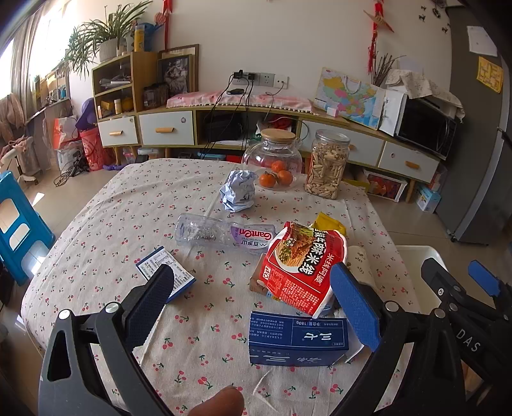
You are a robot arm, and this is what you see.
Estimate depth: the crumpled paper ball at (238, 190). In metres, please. 0.379
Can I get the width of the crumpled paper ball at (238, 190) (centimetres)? 7.2
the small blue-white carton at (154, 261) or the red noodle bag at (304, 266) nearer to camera red noodle bag
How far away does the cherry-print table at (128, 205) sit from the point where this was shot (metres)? 0.399
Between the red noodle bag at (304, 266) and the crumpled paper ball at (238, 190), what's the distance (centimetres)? 21.8
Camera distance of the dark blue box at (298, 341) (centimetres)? 16.4
